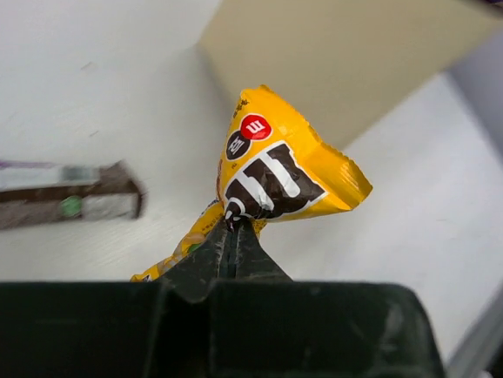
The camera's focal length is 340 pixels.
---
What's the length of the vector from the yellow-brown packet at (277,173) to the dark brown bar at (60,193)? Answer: 25.3 centimetres
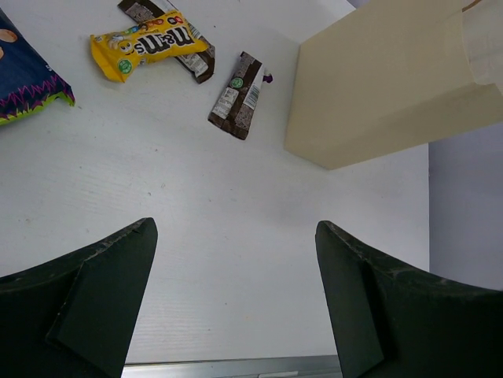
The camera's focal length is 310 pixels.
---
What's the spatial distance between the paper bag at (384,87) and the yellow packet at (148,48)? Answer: 27.7 centimetres
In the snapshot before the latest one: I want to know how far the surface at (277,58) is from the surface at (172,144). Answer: 14.5 centimetres
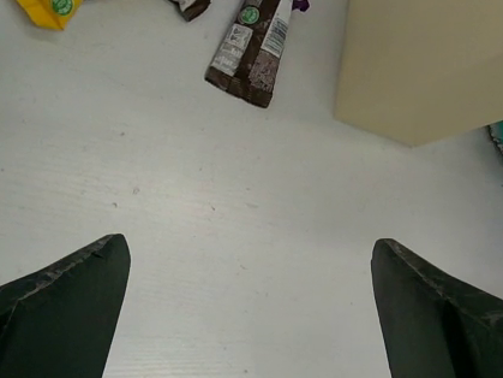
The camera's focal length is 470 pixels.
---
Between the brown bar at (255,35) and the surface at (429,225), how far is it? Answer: 27.9 centimetres
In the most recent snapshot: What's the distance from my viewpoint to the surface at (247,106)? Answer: 42.6 centimetres
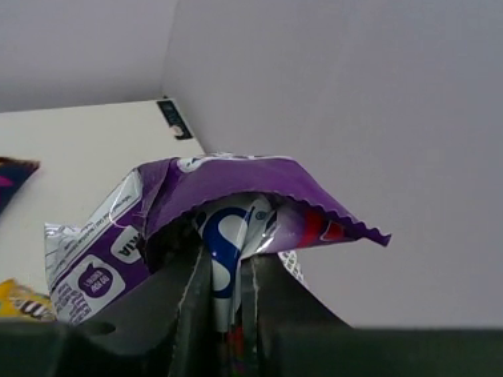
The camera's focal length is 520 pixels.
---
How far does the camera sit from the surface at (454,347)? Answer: 3.3 centimetres
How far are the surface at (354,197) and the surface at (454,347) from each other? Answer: 62.6 centimetres
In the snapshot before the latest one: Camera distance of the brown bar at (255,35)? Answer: 41.4 centimetres
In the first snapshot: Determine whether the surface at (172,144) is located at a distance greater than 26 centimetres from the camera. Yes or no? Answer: yes
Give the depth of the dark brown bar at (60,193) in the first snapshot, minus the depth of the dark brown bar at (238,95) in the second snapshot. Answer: -13.7 centimetres
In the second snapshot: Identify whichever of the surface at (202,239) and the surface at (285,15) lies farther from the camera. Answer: the surface at (285,15)
